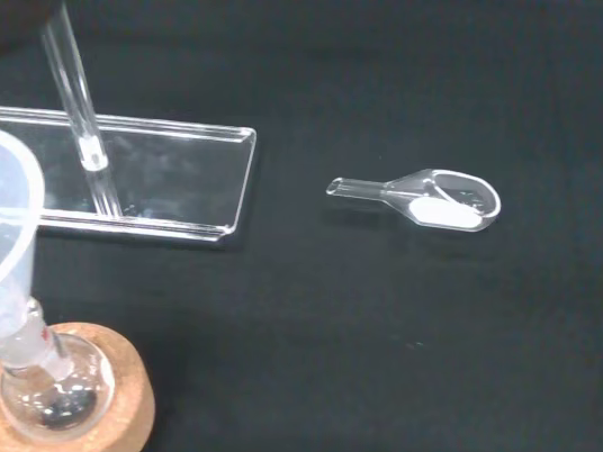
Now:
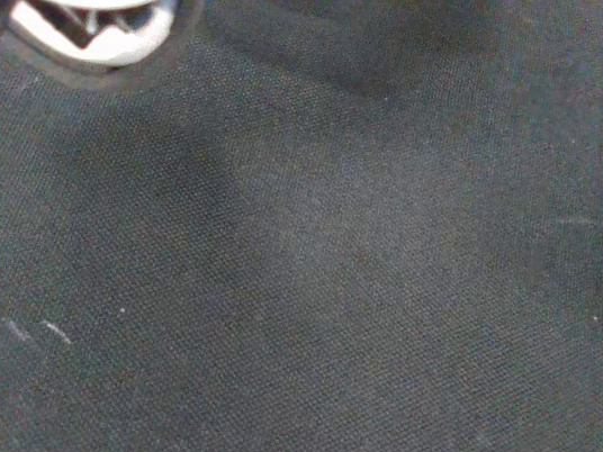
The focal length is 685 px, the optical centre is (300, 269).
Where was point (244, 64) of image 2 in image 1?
[450, 258]
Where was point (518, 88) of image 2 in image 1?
[546, 248]
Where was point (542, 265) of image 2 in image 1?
[571, 305]
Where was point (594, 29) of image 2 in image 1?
[570, 223]
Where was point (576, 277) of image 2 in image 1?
[584, 306]
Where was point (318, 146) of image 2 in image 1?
[483, 280]
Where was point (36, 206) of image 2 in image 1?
[403, 312]
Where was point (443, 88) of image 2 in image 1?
[520, 253]
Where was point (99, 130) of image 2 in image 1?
[412, 287]
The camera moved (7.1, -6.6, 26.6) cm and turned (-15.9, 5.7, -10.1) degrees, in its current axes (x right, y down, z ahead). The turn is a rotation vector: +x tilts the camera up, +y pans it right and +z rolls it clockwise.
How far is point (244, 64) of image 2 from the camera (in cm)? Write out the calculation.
Match in image 1: (450, 258)
Lens distortion: small
Corrected for the turn = (450, 258) rotated by (15.9, -5.7, 10.1) degrees = (401, 86)
Parallax in x = 401 - 244 = 157 px
Pixels from centre = 401 - 300 = 101 px
Depth = (focal length × move right - pixels from centre × move ahead) / parallax = (685 × 7.1 - 101 × 26.6) / 157 = (4863.5 - 2686.6) / 157 = 2176.9 / 157 = 13.9 cm
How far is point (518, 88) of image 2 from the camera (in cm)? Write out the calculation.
Match in image 1: (546, 248)
Lens distortion: small
Corrected for the turn = (546, 248) rotated by (15.9, -5.7, 10.1) degrees = (496, 95)
Parallax in x = 496 - 518 = -22 px
Pixels from centre = 496 - 300 = 196 px
Depth = (focal length × move right - pixels from centre × move ahead) / parallax = (685 × 7.1 - 196 × 26.6) / (-22) = (4863.5 - 5213.6) / (-22) = -350.1 / (-22) = 15.9 cm
